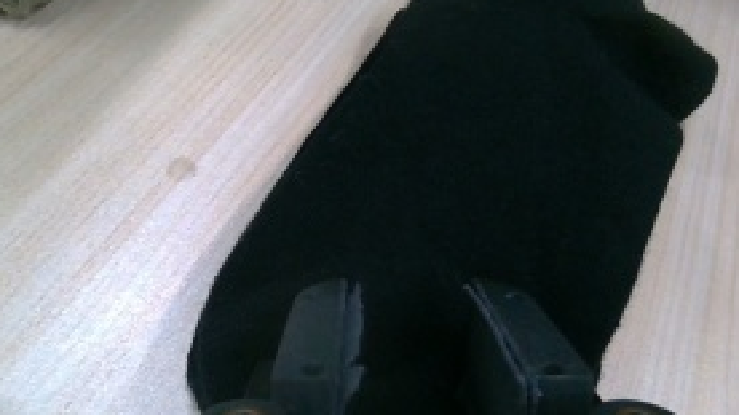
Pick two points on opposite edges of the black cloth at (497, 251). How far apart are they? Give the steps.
Actual size ≈ 7.9 cm
Edges: (319, 127), (613, 333)
Size in the image = √((613 − 319)² + (333 − 127)²) = 359 px
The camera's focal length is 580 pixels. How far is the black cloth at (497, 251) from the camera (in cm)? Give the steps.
Depth = focal length × actual size / size in the image = 580 × 7.9 / 359 = 12.8 cm
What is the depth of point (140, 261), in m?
0.12
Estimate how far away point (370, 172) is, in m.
0.12
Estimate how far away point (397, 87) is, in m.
0.14
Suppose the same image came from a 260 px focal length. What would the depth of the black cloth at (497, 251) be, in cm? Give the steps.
Depth = focal length × actual size / size in the image = 260 × 7.9 / 359 = 5.7 cm
